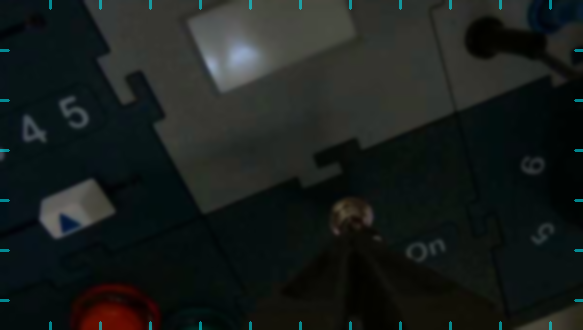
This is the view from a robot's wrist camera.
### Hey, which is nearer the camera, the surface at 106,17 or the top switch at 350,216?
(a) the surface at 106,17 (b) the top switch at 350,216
a

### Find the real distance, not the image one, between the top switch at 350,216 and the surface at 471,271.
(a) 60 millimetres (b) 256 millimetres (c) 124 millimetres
a

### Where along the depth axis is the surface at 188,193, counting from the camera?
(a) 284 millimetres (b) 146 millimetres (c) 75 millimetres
b

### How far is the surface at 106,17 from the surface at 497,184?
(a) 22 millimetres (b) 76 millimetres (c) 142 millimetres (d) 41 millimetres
c

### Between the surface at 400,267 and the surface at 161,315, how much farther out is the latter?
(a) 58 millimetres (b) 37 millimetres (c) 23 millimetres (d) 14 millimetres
a

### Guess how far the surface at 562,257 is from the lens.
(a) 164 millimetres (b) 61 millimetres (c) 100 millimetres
a

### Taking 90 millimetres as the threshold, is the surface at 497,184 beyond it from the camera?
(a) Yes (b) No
a

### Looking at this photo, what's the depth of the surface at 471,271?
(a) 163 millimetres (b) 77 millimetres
a

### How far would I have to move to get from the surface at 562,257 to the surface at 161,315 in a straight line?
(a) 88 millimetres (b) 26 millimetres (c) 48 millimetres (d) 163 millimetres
d

